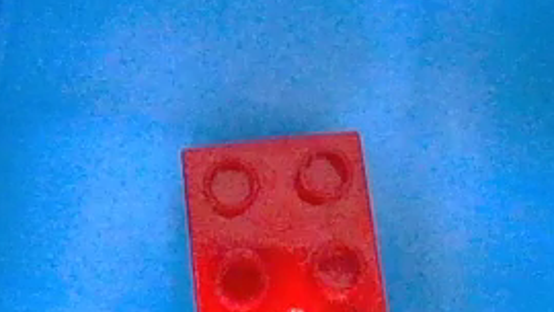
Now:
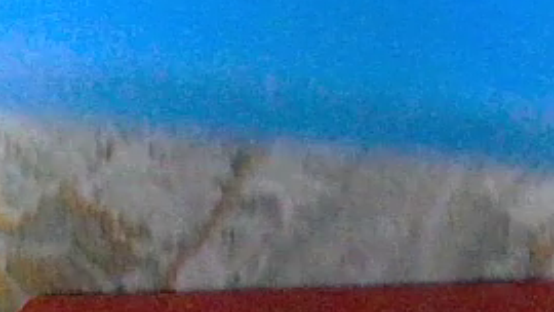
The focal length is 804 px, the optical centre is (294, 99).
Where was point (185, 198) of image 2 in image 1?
out of view
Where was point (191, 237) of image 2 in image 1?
out of view
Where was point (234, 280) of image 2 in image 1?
out of view
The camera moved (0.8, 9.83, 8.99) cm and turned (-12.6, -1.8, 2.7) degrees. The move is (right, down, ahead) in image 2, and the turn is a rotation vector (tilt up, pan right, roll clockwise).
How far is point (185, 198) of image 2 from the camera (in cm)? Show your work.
Match in image 1: out of view, so can't triangulate
Estimated depth ≈ 9.4 cm
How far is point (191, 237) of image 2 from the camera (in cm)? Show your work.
Match in image 1: out of view, so can't triangulate
Estimated depth ≈ 9.4 cm
